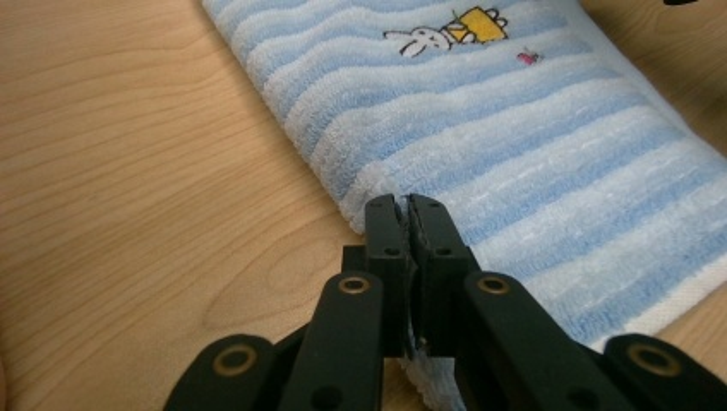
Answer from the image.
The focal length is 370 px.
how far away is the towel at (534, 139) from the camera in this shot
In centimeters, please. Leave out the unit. 13.0
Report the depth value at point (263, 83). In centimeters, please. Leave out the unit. 13.8
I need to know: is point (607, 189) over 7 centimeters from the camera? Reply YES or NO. YES
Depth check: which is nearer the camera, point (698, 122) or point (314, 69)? point (314, 69)
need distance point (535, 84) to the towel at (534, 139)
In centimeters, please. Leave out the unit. 3.6
